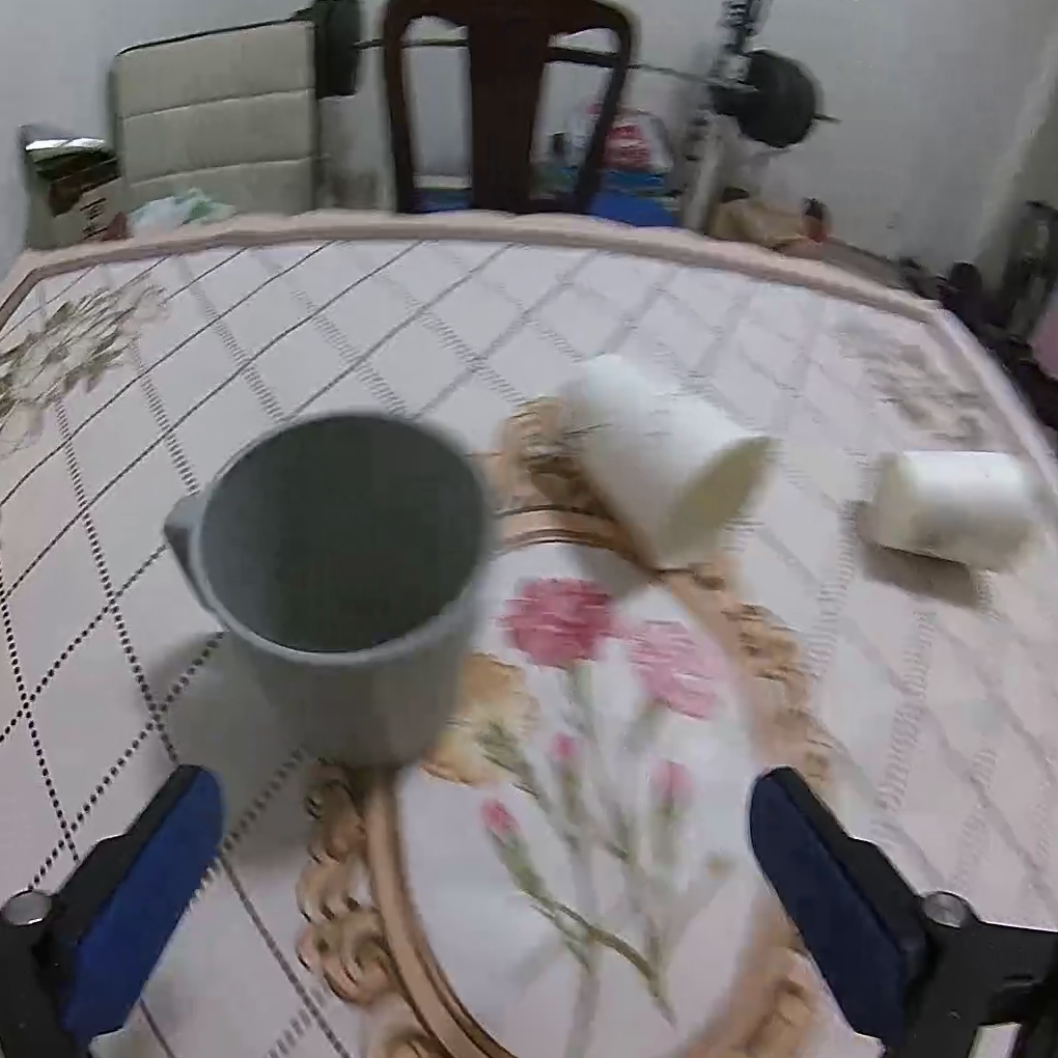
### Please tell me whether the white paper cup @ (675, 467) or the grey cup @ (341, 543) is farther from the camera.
The white paper cup

